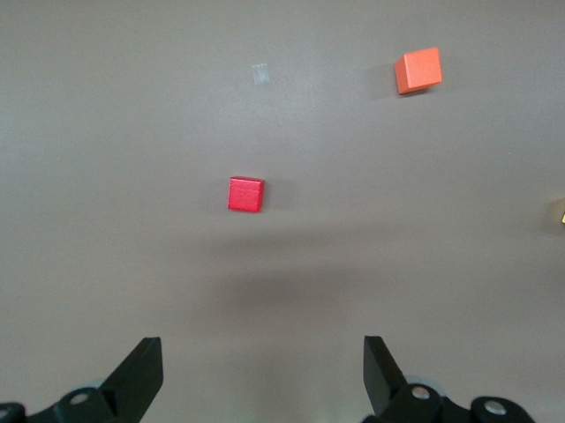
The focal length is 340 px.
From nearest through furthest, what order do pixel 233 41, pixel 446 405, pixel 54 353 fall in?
1. pixel 446 405
2. pixel 233 41
3. pixel 54 353

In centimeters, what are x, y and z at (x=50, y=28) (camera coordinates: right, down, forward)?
(-36.1, -28.8, 52.2)

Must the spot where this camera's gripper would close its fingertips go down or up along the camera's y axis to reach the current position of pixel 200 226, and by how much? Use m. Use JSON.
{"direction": "up", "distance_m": 0.044}

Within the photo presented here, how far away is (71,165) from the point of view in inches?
22.01

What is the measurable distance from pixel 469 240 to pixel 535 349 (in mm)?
246

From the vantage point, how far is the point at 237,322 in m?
0.61

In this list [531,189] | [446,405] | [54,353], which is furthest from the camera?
[54,353]

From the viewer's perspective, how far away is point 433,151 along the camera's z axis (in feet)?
1.81

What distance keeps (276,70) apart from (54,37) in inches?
13.68

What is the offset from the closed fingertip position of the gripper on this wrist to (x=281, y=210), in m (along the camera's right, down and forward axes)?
(0.004, -0.071, 0.406)

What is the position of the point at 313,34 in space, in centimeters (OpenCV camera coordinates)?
(4.4, -27.7, 52.1)

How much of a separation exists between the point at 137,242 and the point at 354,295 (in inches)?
15.14

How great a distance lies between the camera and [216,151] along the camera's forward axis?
55.4 cm

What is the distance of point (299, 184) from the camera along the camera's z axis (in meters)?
0.56

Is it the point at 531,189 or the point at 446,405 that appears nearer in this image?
the point at 446,405

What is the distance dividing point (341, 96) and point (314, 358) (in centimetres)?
45.5

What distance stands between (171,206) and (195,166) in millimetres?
80

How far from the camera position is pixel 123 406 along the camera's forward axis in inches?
4.59

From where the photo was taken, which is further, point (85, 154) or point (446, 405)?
point (85, 154)

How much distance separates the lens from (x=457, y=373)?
620mm

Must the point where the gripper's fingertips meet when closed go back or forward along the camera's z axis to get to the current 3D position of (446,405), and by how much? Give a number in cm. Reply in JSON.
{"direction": "back", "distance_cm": 6.2}

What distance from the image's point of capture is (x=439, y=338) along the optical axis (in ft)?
2.00

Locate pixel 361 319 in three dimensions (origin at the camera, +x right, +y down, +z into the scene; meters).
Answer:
(0.135, 0.184, 0.603)

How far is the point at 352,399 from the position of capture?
632 mm

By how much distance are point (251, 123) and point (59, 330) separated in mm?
505

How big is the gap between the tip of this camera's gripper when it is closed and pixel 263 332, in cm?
46.9

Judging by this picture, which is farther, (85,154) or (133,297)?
(133,297)
